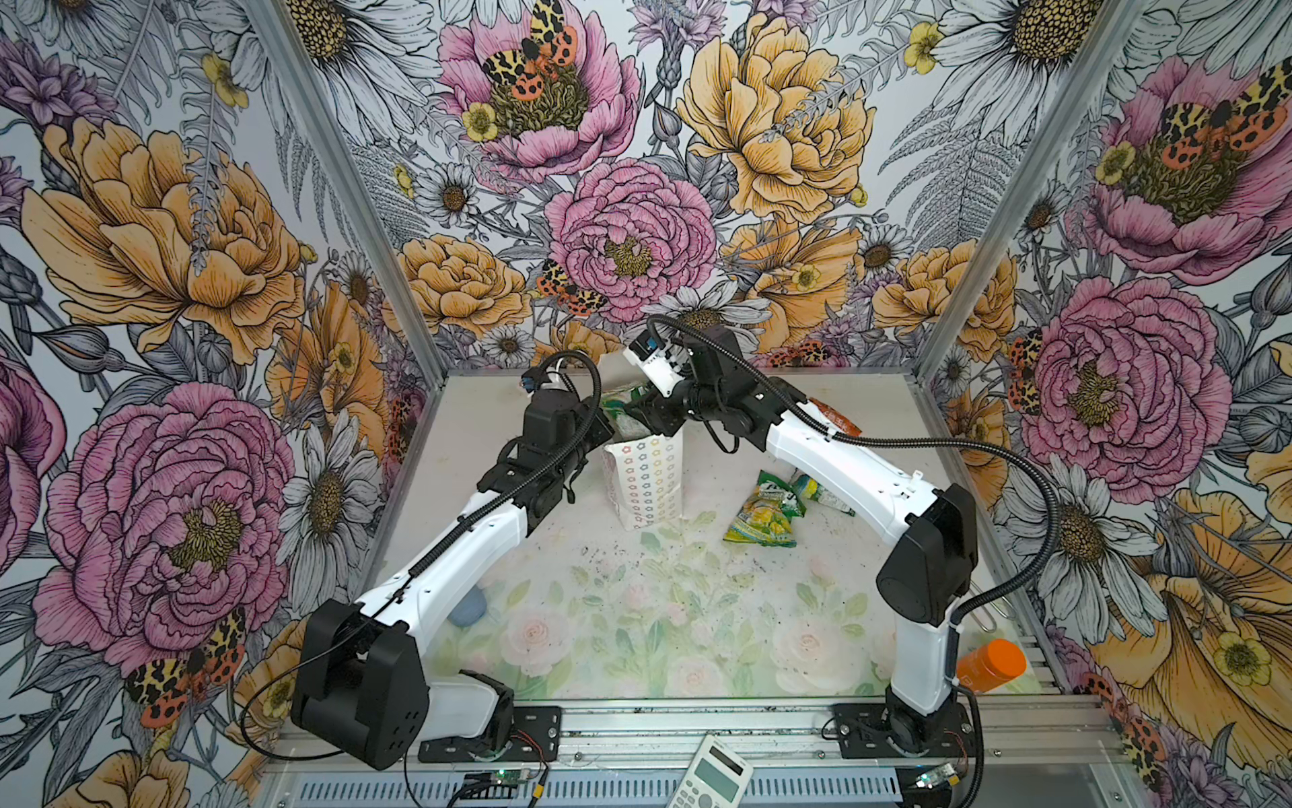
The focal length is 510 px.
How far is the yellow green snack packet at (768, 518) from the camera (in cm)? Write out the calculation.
Edge pixels: (743, 503), (793, 532)
Actual size ~ 10.7 cm
Size in pixels = sqrt((793 - 743)**2 + (532 - 503)**2) = 58 px
Distance = focal length * actual size / size in pixels = 510 * 10.7 / 58 = 94.1 cm
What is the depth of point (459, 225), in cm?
98.8
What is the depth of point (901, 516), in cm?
49.6
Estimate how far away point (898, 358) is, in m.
1.263
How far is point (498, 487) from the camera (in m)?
0.592
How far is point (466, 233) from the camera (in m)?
1.001
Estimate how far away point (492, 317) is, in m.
1.155
